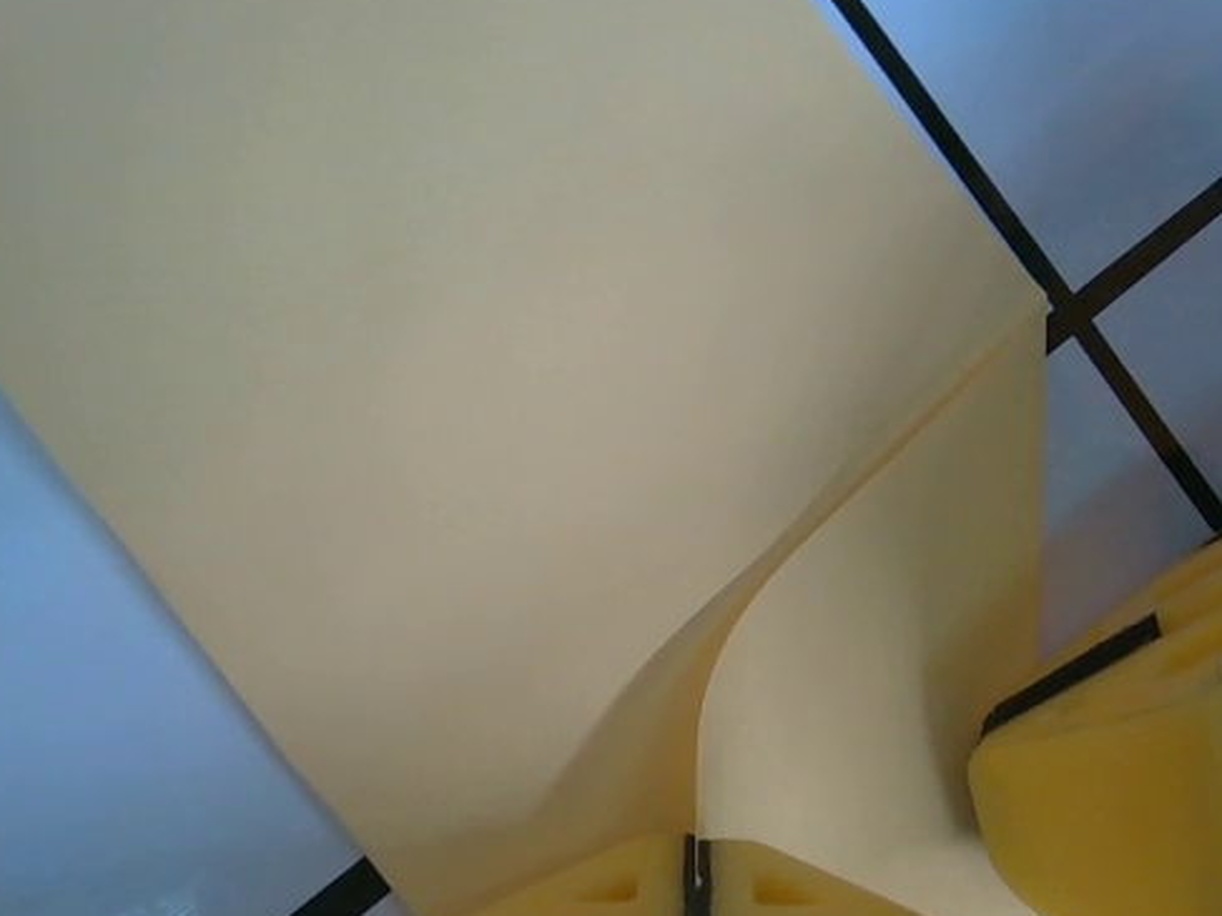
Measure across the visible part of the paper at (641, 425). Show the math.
Actual span ~ 10.6 cm
Edge pixels: (31, 425), (1037, 425)
Span in the image = 1037 - 31 = 1006 px
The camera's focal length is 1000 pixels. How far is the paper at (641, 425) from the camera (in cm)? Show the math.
Distance = focal length * actual span / span in the image = 1000 * 10.6 / 1006 = 10.5 cm
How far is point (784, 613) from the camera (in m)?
0.105
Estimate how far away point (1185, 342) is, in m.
0.131
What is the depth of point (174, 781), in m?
0.086
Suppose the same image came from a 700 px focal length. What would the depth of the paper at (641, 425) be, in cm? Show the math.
Distance = focal length * actual span / span in the image = 700 * 10.6 / 1006 = 7.4 cm
